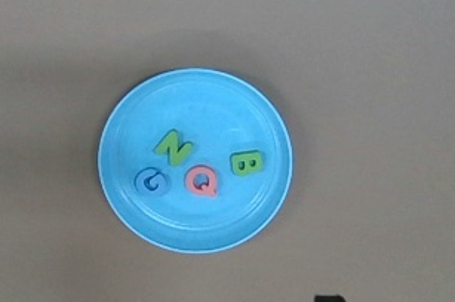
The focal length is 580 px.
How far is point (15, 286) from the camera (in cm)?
64.8
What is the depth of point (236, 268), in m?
0.63
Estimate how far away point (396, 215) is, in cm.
60.8
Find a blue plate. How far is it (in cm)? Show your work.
Position in the image: (209, 105)
Opposite edges: (98, 161), (292, 161)
Apparent size = 292 − 98 = 194 px
Actual size ≈ 19.8 cm
Distance from the camera = focal length × actual size / apparent size = 580 × 19.8 / 194 = 59.2 cm
